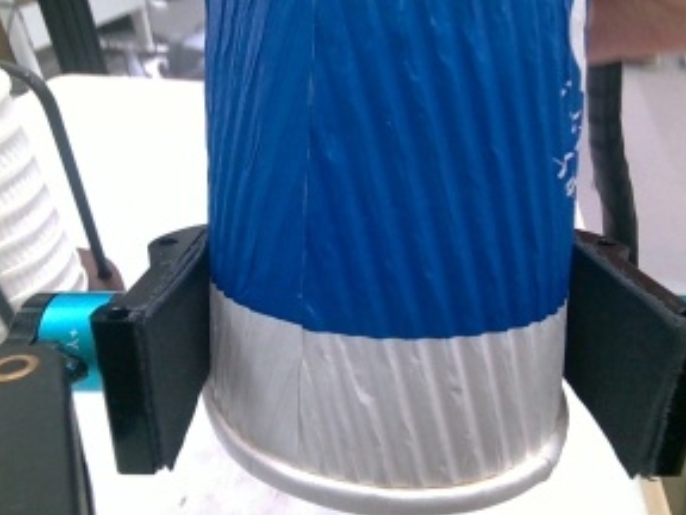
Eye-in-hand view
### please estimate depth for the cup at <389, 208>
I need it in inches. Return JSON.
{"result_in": 2.7}

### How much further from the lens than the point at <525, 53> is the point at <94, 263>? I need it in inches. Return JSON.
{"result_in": 9.4}

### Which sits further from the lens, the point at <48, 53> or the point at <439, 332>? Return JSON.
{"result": "point at <48, 53>"}

